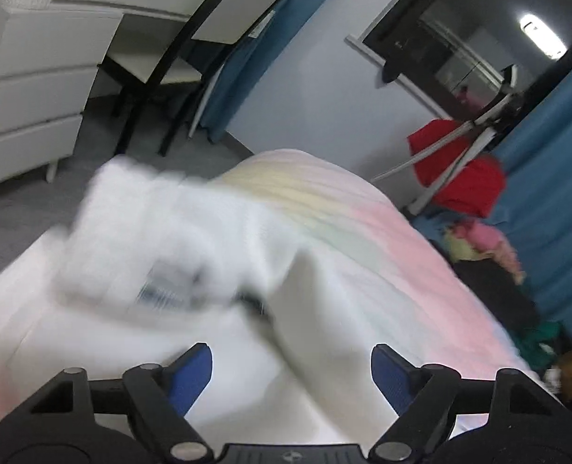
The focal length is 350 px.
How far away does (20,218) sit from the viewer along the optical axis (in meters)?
0.974

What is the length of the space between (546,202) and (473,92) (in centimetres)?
65.4

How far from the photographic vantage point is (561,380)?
1.352m

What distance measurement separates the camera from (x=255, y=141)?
1.913 metres

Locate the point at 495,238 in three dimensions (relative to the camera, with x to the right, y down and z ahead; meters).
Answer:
(0.911, 0.011, 1.331)

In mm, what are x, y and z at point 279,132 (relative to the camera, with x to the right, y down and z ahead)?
(-36, -538, 1842)

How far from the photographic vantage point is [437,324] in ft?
1.471

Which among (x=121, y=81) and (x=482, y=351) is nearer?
(x=482, y=351)

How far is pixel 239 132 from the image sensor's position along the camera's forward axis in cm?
193.1

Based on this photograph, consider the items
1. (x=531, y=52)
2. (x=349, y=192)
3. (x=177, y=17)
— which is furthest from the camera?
(x=531, y=52)

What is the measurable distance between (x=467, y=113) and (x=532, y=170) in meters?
0.423

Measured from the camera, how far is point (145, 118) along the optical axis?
174.1 centimetres

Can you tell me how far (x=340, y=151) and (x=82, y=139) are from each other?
50.27 inches

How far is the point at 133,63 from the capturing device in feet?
3.595

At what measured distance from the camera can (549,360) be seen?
3.417 ft

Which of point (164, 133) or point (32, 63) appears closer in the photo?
point (32, 63)

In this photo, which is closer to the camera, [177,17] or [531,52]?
[177,17]

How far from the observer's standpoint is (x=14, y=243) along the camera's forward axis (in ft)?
2.981

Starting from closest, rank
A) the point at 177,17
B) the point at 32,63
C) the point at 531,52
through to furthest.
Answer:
the point at 32,63 < the point at 177,17 < the point at 531,52

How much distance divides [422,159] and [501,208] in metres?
0.543

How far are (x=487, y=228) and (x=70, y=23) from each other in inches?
66.48

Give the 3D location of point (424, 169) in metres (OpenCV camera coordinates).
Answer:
(0.533, -0.249, 1.267)

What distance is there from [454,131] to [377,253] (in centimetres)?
85.5
